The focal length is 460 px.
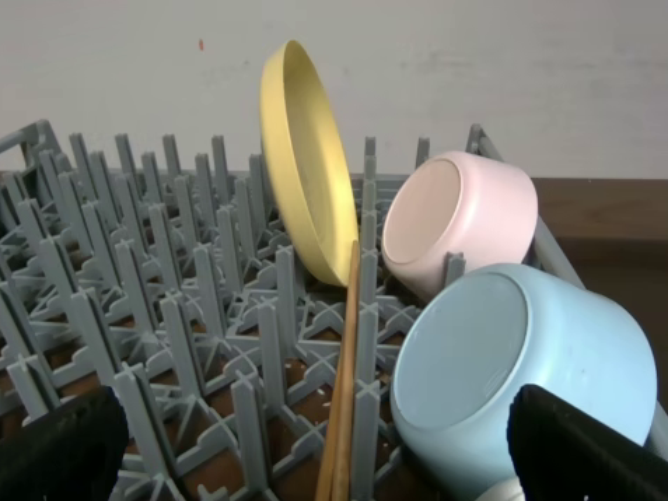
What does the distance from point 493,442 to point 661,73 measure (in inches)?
22.24

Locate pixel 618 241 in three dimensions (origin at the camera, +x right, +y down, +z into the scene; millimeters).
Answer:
(287, -9, 472)

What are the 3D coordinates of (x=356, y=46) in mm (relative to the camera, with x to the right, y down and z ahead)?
(26, -240, 537)

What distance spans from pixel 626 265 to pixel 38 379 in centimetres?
47.3

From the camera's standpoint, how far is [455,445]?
7.10 inches

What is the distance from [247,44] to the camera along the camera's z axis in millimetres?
537

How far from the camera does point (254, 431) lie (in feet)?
0.678

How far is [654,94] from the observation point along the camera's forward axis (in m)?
0.557

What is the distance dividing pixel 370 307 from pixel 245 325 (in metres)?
0.126

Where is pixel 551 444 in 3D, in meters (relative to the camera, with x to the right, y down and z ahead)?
(0.038, 0.034, 0.081)

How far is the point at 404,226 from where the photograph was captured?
0.333m

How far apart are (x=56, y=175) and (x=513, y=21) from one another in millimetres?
529

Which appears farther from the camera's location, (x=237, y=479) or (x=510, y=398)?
(x=237, y=479)

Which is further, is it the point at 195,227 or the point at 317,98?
the point at 195,227

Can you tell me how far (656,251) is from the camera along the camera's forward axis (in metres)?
0.456

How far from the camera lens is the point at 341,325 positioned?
1.099ft

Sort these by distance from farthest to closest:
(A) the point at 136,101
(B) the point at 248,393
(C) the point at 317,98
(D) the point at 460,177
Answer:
1. (A) the point at 136,101
2. (C) the point at 317,98
3. (D) the point at 460,177
4. (B) the point at 248,393

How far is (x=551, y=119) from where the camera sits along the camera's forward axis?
578 mm

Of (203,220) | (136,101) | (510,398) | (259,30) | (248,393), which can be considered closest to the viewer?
(510,398)

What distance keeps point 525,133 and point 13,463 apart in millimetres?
626

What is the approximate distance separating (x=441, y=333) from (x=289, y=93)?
220 mm

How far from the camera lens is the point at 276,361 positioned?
258 millimetres

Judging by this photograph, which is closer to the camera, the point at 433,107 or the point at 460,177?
the point at 460,177
